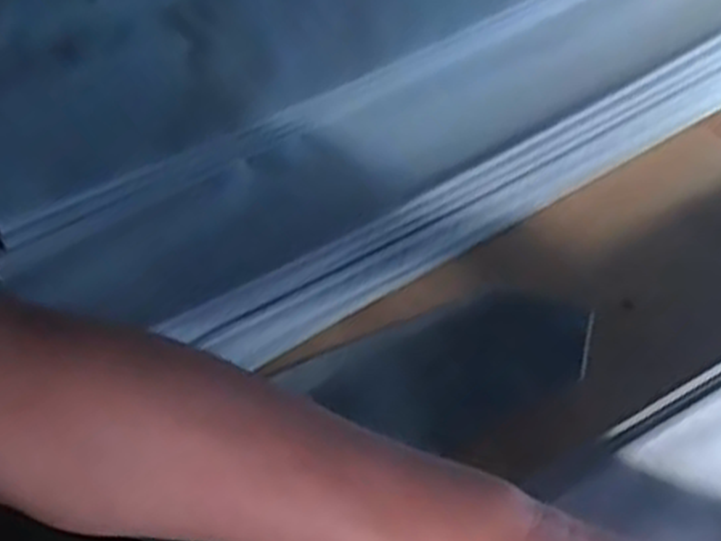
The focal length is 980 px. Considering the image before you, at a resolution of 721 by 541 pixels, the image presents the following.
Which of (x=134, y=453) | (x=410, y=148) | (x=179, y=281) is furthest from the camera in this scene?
(x=410, y=148)

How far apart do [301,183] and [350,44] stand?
107 mm

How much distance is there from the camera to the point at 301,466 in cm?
35.7

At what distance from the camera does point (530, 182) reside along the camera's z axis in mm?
694

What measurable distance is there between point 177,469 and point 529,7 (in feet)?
1.752

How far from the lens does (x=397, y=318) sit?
0.670 m

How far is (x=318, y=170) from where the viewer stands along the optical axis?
0.676 meters

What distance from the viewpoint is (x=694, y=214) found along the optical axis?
2.454 feet

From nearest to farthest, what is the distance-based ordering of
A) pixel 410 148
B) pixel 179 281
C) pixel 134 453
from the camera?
pixel 134 453
pixel 179 281
pixel 410 148

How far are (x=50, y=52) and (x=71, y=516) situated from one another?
15.11 inches

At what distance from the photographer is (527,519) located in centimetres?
36.1

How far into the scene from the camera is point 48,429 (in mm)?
343

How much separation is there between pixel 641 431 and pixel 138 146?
345 mm

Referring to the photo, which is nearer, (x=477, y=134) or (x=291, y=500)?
(x=291, y=500)

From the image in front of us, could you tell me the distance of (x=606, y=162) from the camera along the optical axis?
74.9cm

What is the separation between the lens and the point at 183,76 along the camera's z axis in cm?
63.8

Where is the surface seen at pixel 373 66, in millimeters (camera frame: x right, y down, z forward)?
(9, -144, 688)

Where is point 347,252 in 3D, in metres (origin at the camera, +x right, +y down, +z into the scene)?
(-0.008, -0.011, 0.615)

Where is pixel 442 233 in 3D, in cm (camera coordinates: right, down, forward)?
(5.6, -2.5, 66.2)

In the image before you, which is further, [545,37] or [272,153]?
[545,37]

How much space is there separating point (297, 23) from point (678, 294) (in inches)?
13.15

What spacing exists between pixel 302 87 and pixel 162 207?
0.412 feet

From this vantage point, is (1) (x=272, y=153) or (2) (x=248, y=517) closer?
(2) (x=248, y=517)
